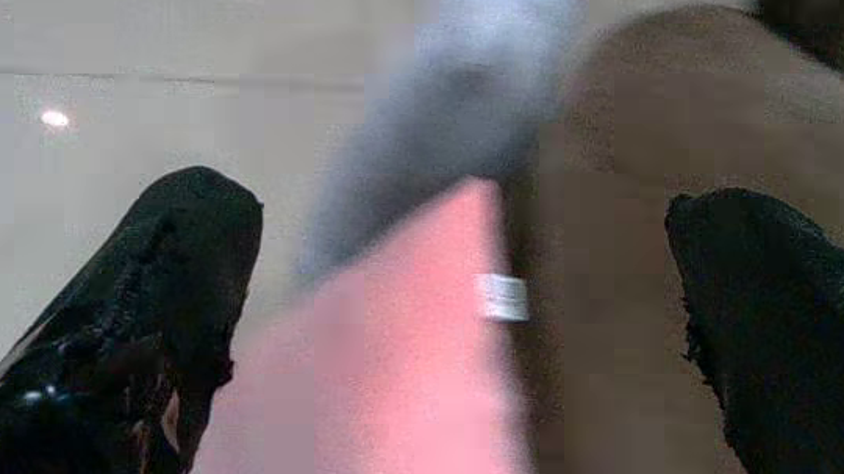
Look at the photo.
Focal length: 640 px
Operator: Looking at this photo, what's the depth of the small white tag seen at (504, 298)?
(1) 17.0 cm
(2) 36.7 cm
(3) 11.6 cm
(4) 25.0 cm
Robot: (2) 36.7 cm
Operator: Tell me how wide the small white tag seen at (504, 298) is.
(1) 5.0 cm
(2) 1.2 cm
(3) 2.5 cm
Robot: (3) 2.5 cm
